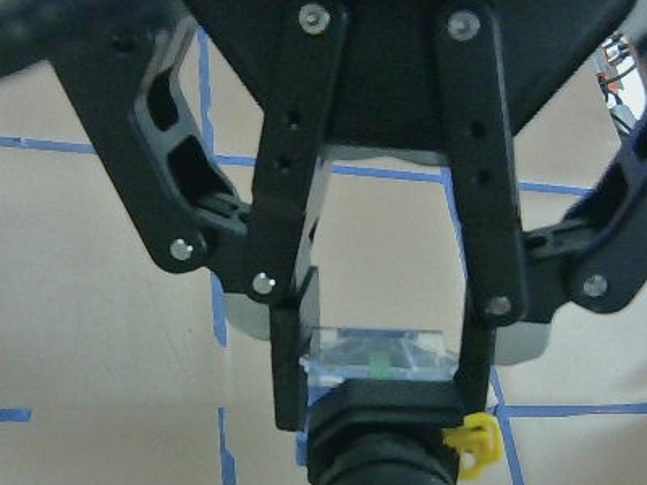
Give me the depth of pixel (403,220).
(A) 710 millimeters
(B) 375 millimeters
(A) 710 millimeters
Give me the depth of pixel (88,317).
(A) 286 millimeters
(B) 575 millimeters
(B) 575 millimeters
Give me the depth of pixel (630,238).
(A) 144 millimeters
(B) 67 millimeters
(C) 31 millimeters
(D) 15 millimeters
(A) 144 millimeters
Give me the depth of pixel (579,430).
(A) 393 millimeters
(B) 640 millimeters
(B) 640 millimeters
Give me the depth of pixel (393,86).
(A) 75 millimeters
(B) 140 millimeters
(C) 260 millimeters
(B) 140 millimeters
